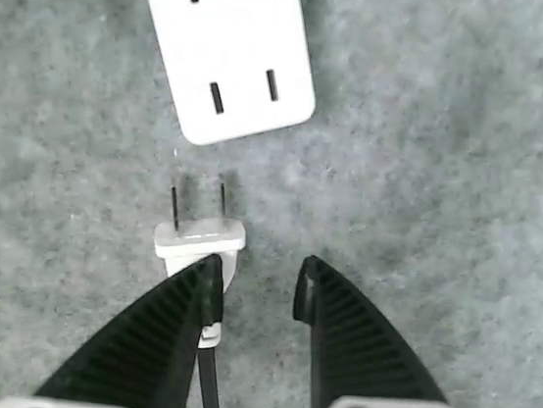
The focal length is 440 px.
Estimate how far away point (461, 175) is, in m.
0.128
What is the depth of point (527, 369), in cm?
15.9
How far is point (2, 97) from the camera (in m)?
0.108
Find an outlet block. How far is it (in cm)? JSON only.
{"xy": [229, 46], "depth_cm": 9.2}
